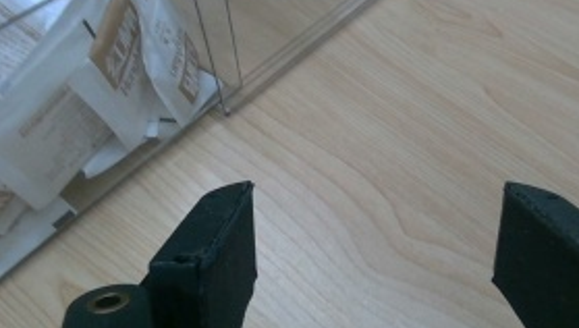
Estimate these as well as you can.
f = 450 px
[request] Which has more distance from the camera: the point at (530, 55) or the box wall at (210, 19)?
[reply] point at (530, 55)
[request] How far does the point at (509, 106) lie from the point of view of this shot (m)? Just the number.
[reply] 0.253
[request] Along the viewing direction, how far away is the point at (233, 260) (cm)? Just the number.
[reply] 8.5
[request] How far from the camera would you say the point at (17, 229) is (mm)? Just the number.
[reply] 203
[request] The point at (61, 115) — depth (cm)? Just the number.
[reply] 19.2
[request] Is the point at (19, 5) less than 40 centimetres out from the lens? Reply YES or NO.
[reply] YES
